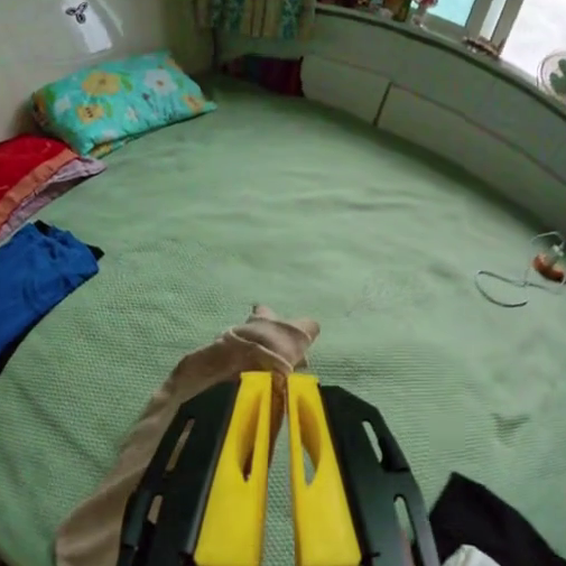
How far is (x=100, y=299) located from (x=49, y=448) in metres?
0.264

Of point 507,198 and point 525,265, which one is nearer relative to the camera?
point 525,265

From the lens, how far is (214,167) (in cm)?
84.7

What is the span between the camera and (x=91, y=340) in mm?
447

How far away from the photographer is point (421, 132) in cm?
121.6

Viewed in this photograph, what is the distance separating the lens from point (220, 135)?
39.72 inches

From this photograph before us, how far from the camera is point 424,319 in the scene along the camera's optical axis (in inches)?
22.21

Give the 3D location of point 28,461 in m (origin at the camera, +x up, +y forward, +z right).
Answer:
(-0.217, 0.305, -0.370)

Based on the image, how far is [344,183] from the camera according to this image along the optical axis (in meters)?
0.881

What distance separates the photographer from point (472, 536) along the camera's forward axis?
21.6 centimetres

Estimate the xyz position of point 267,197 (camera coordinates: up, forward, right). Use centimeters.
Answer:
(20.5, 75.8, -3.7)

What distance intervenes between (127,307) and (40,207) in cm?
49.7

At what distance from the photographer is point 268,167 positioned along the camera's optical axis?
87.2 centimetres

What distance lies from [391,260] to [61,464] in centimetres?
71.0

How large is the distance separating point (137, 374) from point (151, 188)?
517 millimetres

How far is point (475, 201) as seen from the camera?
995 mm

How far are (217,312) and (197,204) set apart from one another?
1.043ft

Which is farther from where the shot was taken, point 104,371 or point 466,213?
point 466,213

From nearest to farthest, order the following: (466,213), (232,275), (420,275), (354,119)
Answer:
(232,275) < (420,275) < (466,213) < (354,119)

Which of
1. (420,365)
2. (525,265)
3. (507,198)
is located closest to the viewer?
(420,365)

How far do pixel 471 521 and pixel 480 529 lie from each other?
0.014 metres

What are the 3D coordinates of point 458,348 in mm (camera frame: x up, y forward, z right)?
(-105, 529, 333)

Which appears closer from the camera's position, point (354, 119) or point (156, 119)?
point (156, 119)
